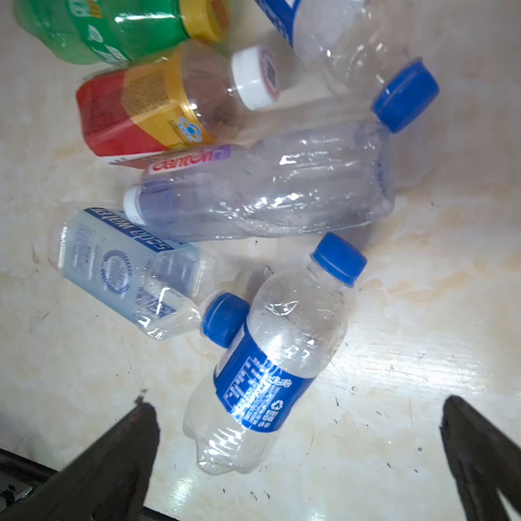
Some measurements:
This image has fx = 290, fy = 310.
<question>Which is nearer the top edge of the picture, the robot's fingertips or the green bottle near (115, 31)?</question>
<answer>the green bottle near (115, 31)</answer>
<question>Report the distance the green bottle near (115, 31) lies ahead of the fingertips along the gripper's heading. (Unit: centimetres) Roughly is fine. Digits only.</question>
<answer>16</answer>
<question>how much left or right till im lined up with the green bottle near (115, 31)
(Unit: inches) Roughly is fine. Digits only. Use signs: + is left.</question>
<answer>+4</answer>
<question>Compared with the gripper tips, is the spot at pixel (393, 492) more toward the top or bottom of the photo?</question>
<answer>bottom</answer>
